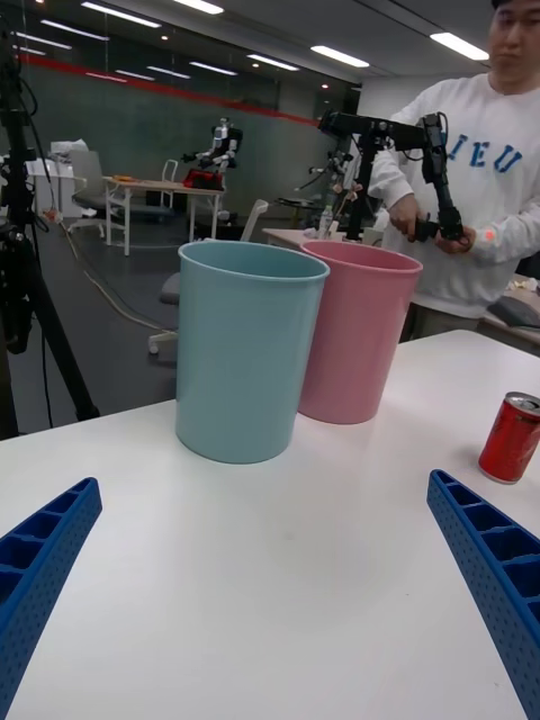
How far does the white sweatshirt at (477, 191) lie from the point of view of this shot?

Roughly 102.0cm

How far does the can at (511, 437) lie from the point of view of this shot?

Roughly 48.3cm

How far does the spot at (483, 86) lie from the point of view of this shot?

Roughly 100.5cm

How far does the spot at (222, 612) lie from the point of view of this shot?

Roughly 31.2cm

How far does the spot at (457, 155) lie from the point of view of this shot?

Roughly 103.1cm

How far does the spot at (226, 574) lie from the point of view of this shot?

Roughly 33.9cm

